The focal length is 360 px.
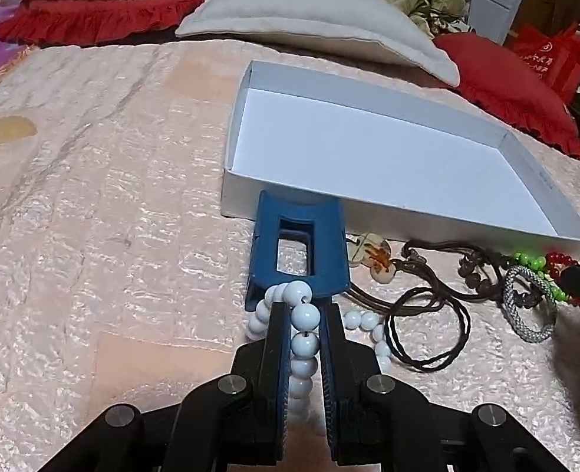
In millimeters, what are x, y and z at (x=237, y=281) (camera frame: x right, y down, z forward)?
(-28, 24, 192)

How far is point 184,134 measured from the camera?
27.6 centimetres

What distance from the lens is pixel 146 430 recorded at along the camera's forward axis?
0.067m

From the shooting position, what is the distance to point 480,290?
0.729ft

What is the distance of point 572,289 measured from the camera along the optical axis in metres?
0.186

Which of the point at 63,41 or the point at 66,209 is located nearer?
the point at 66,209

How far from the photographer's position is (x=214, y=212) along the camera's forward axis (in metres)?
0.226

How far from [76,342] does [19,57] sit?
0.451 m

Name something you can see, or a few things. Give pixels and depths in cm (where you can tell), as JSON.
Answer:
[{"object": "grey rope bracelet", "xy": [530, 307]}, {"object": "white box", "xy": [382, 144], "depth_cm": 33.4}, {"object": "blue clip", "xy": [297, 245], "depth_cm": 21.6}, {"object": "pink bedspread", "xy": [71, 256], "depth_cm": 17.3}, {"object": "white bead strand", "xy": [304, 346]}]

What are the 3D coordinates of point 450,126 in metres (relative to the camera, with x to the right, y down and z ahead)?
(0.195, -0.133, 0.398)

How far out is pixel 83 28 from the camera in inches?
14.89

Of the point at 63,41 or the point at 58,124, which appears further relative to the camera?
the point at 63,41

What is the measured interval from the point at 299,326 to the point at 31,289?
0.139 m

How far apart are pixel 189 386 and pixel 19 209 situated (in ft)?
0.509

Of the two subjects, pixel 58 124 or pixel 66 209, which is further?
pixel 58 124

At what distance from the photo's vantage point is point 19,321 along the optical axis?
138 mm

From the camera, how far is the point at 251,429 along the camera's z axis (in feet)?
0.228

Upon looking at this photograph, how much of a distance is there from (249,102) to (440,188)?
19.9 centimetres
